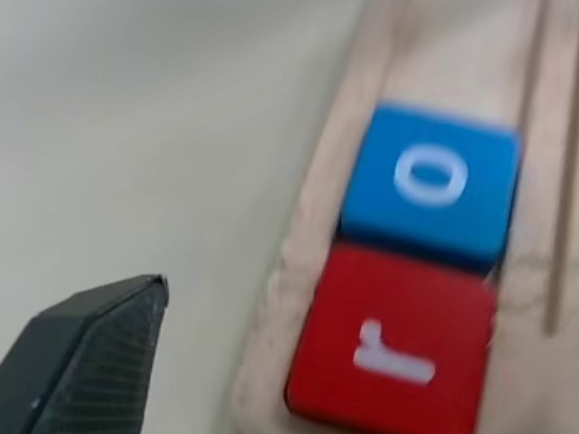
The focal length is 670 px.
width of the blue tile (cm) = 2.9
